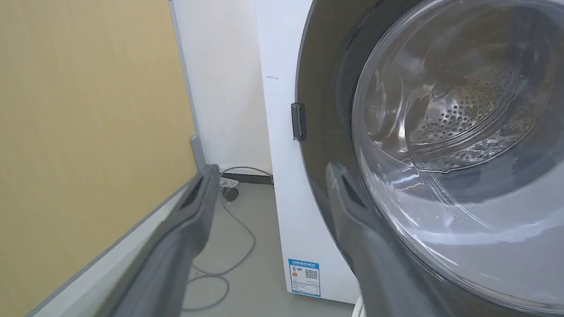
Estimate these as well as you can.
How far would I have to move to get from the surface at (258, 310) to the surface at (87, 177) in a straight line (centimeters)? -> The distance is about 56.9 cm.
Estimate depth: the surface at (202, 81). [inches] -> I'd say 41.5 in.
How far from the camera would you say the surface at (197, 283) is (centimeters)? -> Estimated at 75.0 cm.
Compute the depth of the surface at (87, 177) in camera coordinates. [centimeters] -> 71.8 cm from the camera.
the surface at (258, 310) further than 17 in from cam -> yes
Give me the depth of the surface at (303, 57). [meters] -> It's roughly 0.381 m from the lens.
